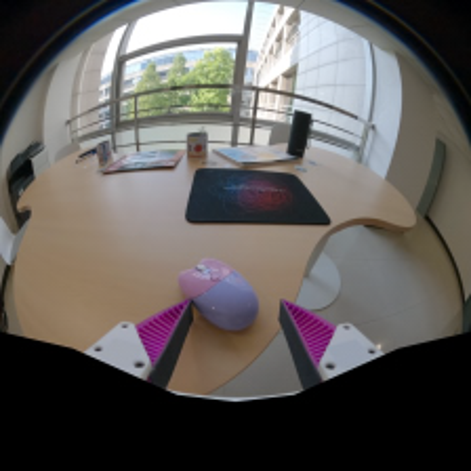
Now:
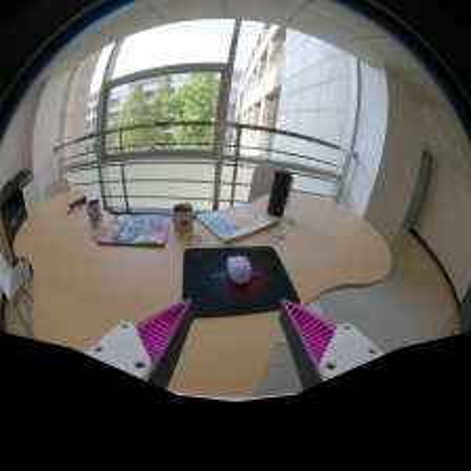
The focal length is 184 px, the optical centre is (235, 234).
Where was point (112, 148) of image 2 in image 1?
[126, 114]
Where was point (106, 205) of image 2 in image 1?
hidden
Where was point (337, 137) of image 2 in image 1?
[355, 109]
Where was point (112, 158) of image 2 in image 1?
[126, 124]
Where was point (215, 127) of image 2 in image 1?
[232, 89]
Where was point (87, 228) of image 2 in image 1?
[95, 166]
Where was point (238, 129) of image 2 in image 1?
[256, 92]
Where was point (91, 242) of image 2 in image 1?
[97, 174]
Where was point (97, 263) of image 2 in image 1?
[99, 187]
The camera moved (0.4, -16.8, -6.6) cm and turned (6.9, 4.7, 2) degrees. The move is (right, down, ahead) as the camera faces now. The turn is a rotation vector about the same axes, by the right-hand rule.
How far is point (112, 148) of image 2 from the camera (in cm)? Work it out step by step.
Same point in image 1: (126, 114)
Lens distortion: too large to triangulate
Depth ≈ 162.9 cm
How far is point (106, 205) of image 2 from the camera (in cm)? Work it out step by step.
Same point in image 1: hidden, so can't triangulate
Depth ≈ 200.4 cm
